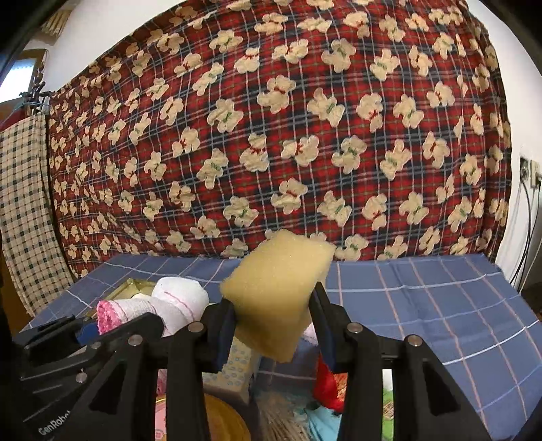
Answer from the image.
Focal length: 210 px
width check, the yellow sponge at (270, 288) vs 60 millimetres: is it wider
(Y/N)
N.

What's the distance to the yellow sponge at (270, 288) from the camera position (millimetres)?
Approximately 94 millimetres.

